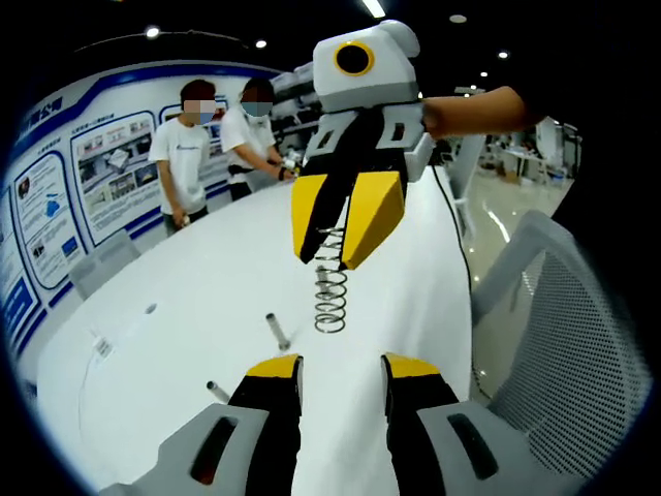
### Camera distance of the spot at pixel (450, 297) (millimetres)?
About 301 millimetres

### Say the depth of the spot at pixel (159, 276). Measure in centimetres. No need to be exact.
About 50 centimetres

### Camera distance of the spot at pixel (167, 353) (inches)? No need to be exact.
About 10 inches

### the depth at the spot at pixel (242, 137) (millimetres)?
About 1163 millimetres

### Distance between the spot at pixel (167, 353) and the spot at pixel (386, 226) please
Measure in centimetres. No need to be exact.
About 38 centimetres

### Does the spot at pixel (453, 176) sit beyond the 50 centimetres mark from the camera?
Yep

